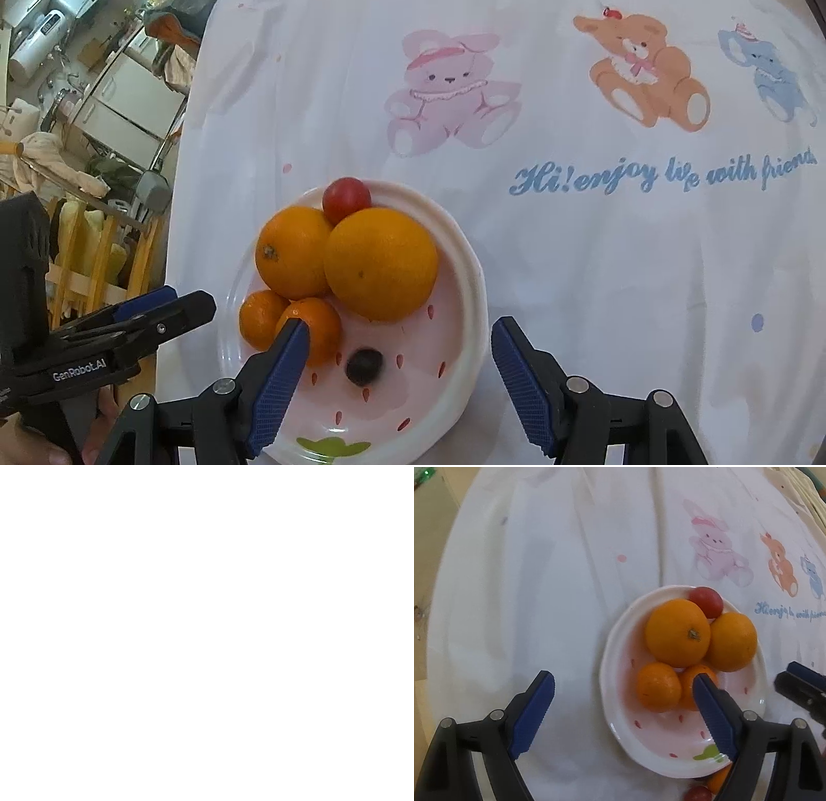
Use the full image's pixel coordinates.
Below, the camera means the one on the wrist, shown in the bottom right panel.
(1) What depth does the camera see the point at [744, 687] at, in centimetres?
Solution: 20.1 cm
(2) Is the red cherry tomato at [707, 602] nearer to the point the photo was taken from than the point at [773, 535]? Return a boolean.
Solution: True
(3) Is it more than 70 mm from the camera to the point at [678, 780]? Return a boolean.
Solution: True
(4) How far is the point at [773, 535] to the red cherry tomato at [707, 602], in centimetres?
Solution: 32.2 cm
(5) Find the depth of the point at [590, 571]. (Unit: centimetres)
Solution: 19.2 cm
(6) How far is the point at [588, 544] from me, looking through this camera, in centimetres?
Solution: 19.9 cm
